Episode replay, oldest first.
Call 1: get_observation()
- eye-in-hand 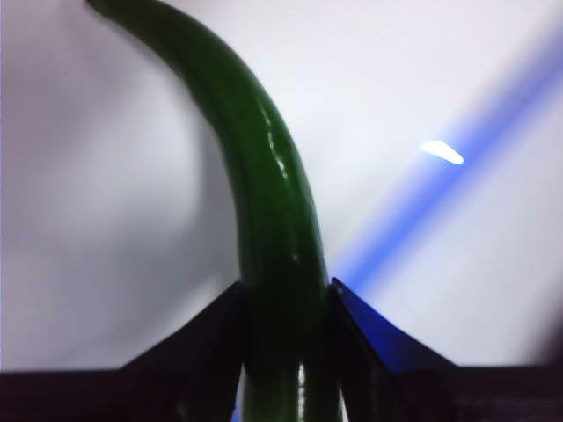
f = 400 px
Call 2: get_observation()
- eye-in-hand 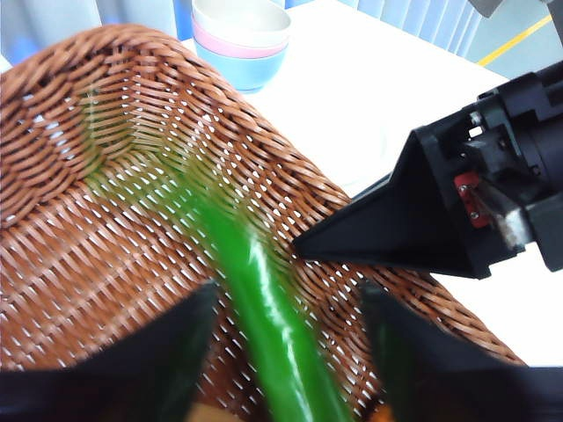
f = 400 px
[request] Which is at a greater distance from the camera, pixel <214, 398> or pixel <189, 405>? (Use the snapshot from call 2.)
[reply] pixel <214, 398>
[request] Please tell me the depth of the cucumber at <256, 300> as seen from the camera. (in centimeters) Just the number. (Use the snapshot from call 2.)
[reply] 23.4
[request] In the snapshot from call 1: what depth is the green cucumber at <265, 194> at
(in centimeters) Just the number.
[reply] 11.1
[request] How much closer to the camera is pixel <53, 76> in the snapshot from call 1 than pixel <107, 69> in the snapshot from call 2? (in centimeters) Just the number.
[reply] 10.8
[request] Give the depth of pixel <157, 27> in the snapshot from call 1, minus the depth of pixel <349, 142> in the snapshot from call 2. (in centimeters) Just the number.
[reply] -43.3
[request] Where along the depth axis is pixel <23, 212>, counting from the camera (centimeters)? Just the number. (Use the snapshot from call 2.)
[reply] 22.8
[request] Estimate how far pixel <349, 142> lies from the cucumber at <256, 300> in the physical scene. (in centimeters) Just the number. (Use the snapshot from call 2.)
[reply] 36.7
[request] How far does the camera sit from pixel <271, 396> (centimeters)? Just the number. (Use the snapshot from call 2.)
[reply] 22.0
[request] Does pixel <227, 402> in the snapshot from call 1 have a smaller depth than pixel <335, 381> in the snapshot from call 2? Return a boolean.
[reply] true
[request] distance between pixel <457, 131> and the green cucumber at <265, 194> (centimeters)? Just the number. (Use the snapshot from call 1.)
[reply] 10.1
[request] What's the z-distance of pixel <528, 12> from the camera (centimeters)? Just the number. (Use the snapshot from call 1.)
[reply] 16.3
